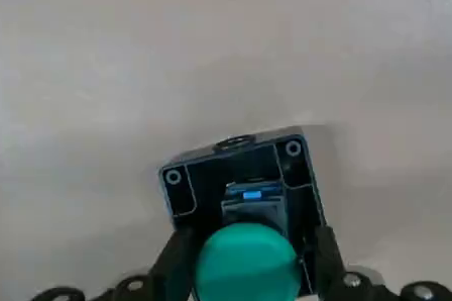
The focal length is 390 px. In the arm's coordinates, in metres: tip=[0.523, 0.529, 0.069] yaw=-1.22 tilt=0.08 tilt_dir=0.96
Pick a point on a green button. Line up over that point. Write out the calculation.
Green button: at (245, 273)
Going straight down, the gripper lands at: (256, 240)
Error right in the image ≈ -0.003 m
Error up in the image ≈ -0.008 m
Image right, in the arm's axes = (cos(yaw), sin(yaw)) = (cos(-1.22), sin(-1.22)) = (0.344, -0.939)
Image up, in the arm's axes = (-sin(yaw), cos(yaw)) = (0.939, 0.344)
Move = error right × image right + error up × image up = -0.003 × (0.344, -0.939) + (-0.008) × (0.939, 0.344) = (-0.009, 0.000) m
Target = tip + move = (0.523, 0.529) + (-0.009, 0.000) = (0.514, 0.529) m
Length of the move = √((-0.009)² + 0.000²) = 0.009 m
Lined up to begin with (within 0.02 m)? 0.009 < 0.02, so yes
